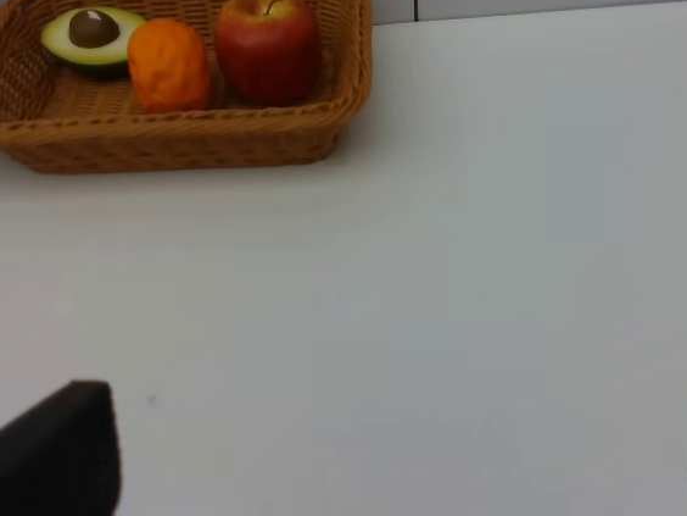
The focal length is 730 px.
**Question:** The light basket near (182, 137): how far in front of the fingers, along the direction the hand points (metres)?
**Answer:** Still 0.391 m.

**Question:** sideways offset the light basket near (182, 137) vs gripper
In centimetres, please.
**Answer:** About 14.4 cm left, I think.

